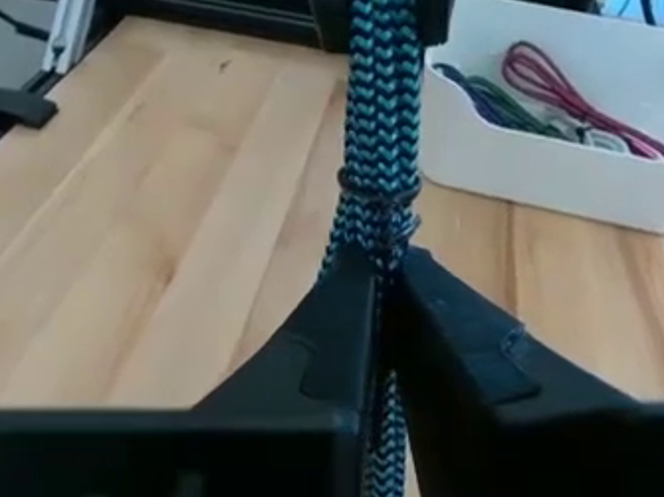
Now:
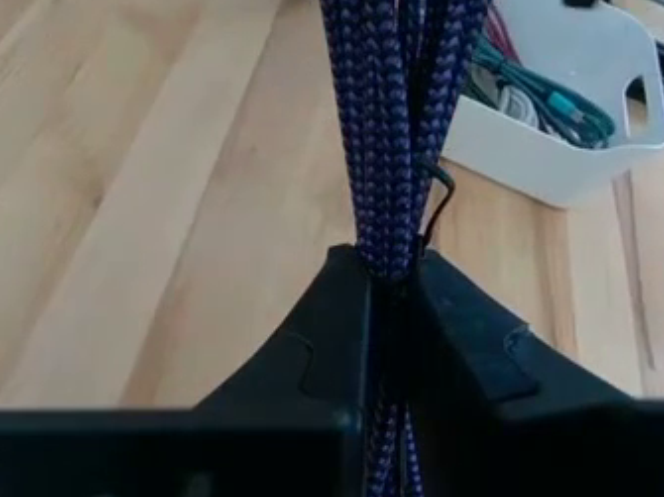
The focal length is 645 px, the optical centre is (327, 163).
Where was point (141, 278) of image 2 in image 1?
[213, 341]
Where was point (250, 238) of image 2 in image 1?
hidden
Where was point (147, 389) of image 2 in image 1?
hidden
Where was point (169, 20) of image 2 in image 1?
[228, 121]
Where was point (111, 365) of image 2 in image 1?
hidden
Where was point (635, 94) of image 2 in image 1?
out of view
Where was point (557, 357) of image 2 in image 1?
on the gripper
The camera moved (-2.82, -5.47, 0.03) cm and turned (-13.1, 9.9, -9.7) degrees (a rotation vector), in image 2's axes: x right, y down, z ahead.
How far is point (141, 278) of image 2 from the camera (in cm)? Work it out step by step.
In image 1: (213, 341)
Lens distortion: small
Corrected for the turn = (213, 341) rotated by (13.1, -9.9, 9.7) degrees = (82, 163)
Disparity in y = 163 - 278 = -115 px
Pixels from centre = 163 - 163 = 0 px
Depth = (focal length * move down - pixels from centre * move ahead) / disparity = (645 * (-5.47) - 0 * 0.03) / (-115) = (-3528.15 - 0) / (-115) = -3528.15 / (-115) = 30.7 cm
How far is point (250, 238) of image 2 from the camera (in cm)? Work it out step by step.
In image 1: hidden, so can't triangulate
Estimated depth ~ 34.1 cm
